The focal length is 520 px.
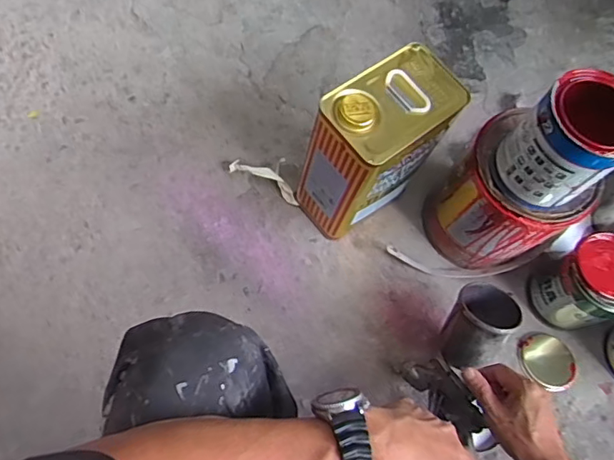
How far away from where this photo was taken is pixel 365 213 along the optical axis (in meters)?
0.720

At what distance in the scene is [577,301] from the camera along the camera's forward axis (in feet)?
2.265

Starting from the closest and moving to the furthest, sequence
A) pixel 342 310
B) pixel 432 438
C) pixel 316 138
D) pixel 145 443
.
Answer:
pixel 145 443 → pixel 432 438 → pixel 316 138 → pixel 342 310

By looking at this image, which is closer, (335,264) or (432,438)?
(432,438)

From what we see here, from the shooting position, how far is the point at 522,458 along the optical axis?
554 millimetres

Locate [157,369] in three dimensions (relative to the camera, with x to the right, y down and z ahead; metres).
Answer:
(-0.116, 0.108, 0.398)

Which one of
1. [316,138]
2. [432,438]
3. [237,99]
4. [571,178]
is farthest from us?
[237,99]

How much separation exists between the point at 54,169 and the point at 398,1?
0.669 meters

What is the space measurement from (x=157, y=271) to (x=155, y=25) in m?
0.446

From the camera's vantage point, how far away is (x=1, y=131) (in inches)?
33.52

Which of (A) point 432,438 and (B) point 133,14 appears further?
(B) point 133,14

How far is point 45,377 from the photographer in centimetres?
73.4

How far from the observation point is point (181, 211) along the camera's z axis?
0.808m

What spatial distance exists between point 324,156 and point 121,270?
37.5 centimetres

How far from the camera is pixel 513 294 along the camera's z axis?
79.6 cm

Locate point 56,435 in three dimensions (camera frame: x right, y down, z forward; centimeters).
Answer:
(-34.7, 28.4, 70.9)

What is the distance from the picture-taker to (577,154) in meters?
0.509

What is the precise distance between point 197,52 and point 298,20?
19.1 cm

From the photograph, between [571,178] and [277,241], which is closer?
[571,178]

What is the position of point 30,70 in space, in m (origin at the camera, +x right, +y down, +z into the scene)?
(-0.477, -0.276, 0.882)

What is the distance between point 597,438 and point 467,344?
0.796ft

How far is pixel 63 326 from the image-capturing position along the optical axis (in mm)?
758

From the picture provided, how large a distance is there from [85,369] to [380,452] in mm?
526
